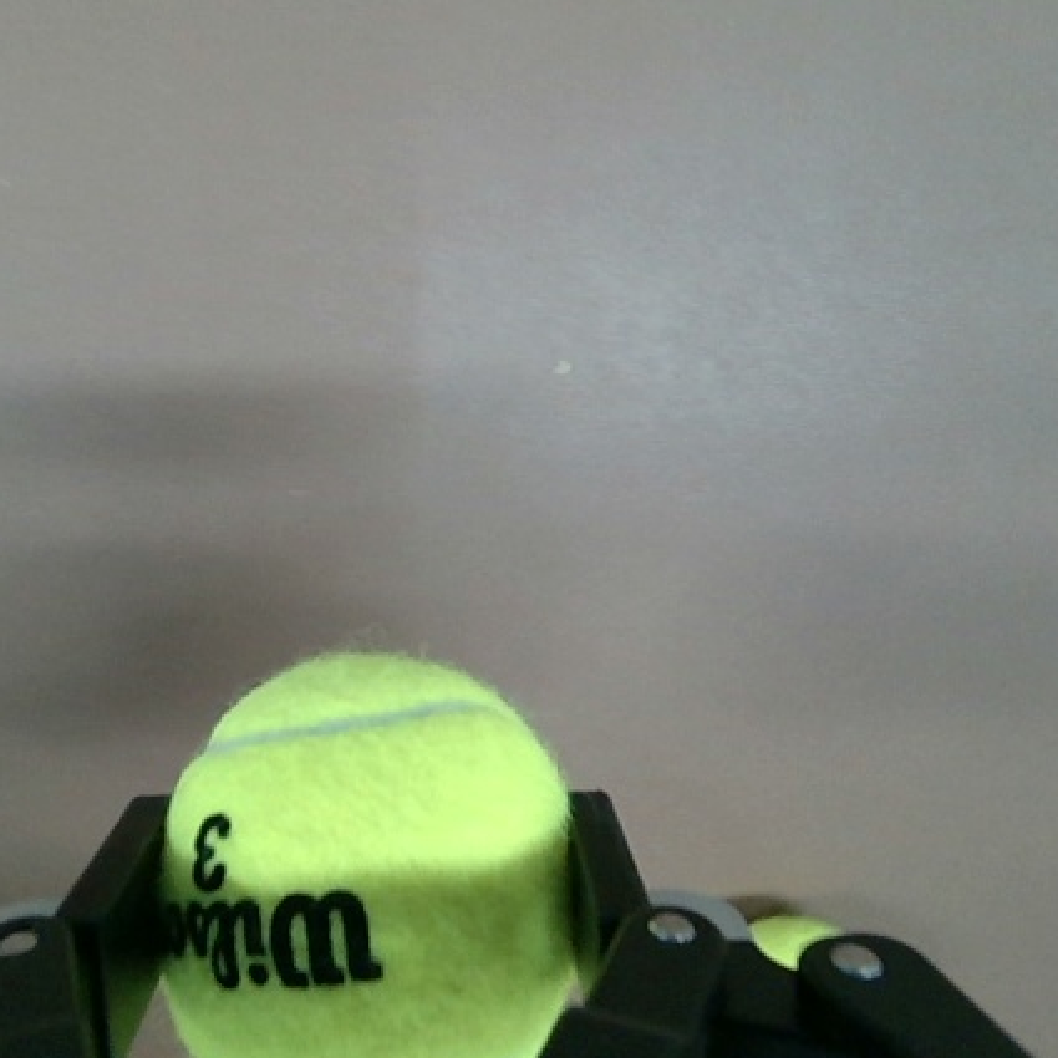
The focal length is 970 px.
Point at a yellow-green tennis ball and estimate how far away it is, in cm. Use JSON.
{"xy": [364, 845], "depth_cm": 12.0}
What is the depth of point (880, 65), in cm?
34.1
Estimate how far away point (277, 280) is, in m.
0.35
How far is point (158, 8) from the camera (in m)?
0.34
